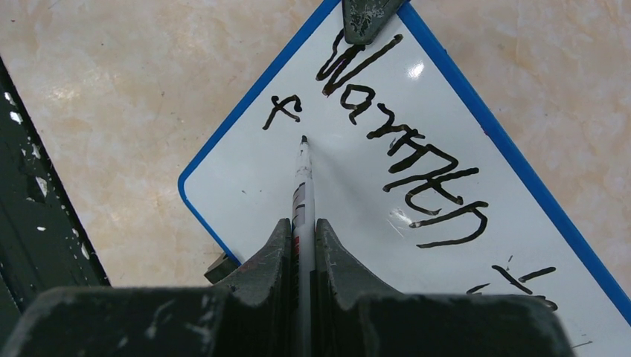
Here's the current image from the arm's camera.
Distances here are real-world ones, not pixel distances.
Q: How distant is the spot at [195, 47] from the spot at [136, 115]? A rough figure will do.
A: 3 inches
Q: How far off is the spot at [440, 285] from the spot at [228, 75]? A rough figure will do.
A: 10 inches
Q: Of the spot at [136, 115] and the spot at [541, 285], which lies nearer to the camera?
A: the spot at [541, 285]
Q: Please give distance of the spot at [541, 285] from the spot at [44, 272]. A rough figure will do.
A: 14 inches
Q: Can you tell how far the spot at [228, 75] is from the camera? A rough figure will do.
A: 11 inches
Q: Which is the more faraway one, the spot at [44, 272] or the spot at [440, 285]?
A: the spot at [44, 272]
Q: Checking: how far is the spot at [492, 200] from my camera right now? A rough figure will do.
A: 6 inches
